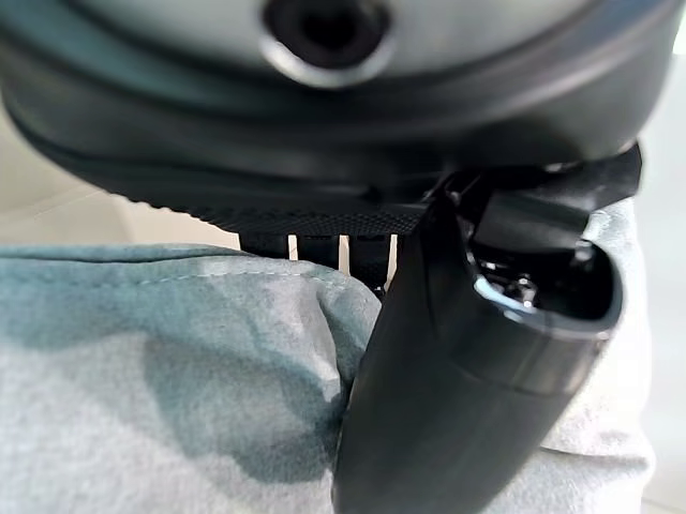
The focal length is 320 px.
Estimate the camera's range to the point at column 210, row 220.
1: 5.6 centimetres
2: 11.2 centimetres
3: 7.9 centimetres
3
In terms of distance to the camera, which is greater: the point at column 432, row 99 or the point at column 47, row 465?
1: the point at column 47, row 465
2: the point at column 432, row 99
1
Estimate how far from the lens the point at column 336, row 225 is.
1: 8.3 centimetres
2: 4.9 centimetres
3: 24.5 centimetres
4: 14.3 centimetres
1
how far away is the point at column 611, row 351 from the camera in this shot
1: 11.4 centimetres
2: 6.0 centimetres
1
